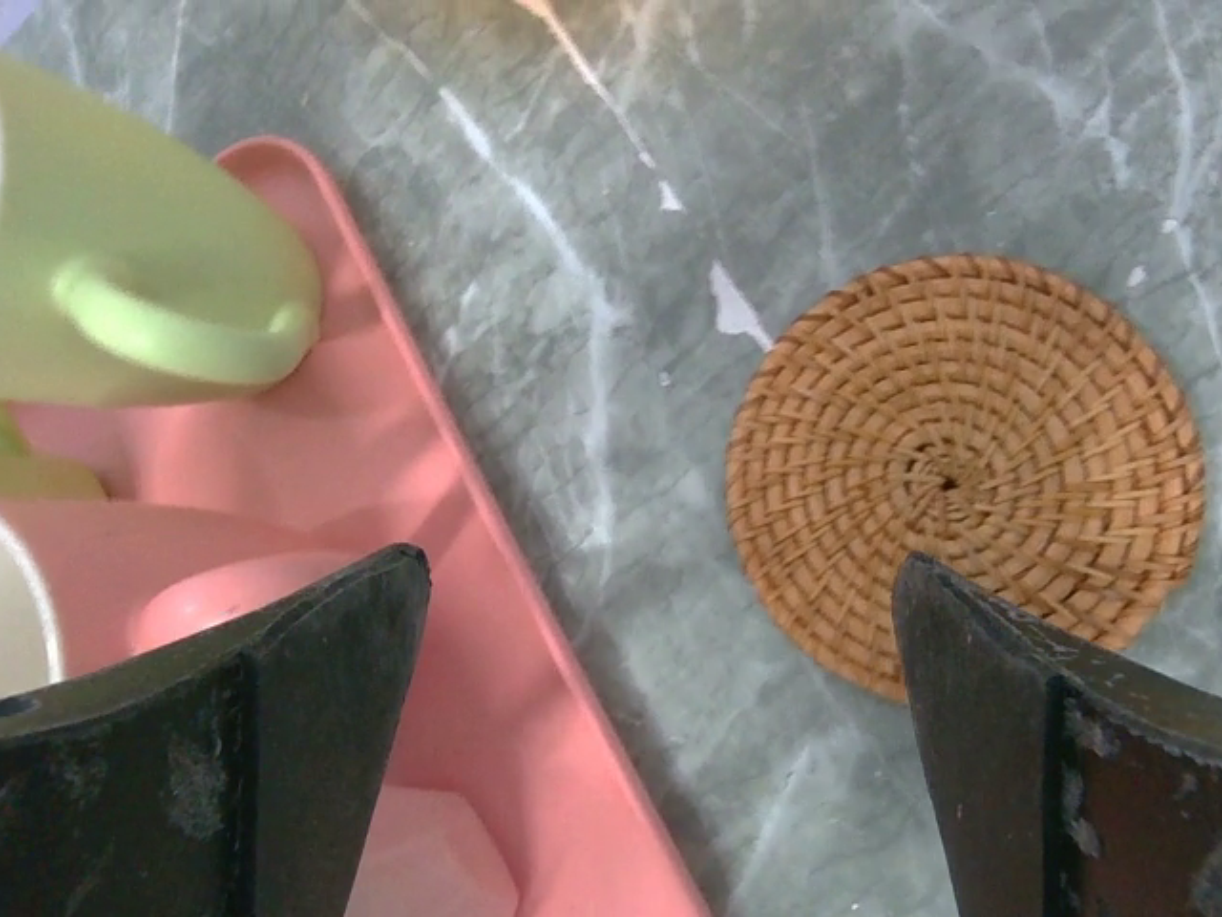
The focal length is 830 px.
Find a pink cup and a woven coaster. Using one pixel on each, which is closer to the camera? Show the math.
Pink cup: at (35, 587), depth ≈ 15.2 cm
Woven coaster: at (963, 430), depth ≈ 19.4 cm
Depths: 15.2 < 19.4
Closer to the camera: pink cup
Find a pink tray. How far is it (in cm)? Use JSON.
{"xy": [335, 457], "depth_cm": 26.0}
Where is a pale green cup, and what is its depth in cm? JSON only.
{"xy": [98, 277], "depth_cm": 17.8}
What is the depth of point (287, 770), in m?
0.098
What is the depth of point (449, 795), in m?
0.226
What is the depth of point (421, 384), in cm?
23.5
